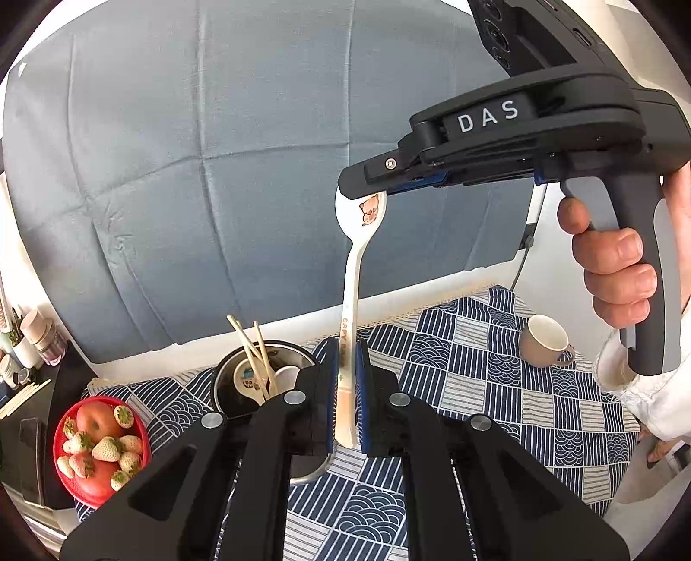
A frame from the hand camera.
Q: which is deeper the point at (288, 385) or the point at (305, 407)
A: The point at (288, 385).
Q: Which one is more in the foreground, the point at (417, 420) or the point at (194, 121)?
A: The point at (417, 420).
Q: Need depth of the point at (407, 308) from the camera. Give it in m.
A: 0.547 m.
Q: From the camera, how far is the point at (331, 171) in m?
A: 0.367 m.
